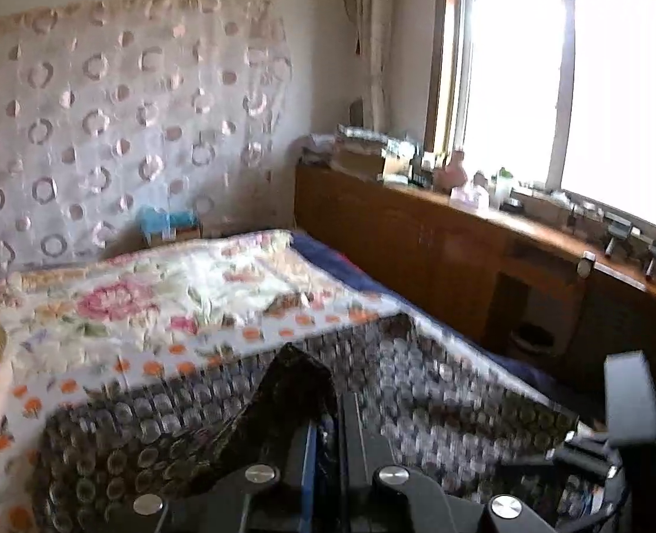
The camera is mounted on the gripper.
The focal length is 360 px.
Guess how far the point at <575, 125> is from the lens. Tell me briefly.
About 4.4 ft.
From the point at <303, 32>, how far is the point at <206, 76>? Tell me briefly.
Somewhere around 2.3 ft.
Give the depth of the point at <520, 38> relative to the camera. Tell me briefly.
The depth is 4.8 ft.
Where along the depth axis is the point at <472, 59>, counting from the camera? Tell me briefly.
The camera is 5.6 ft from the point at <472, 59>.
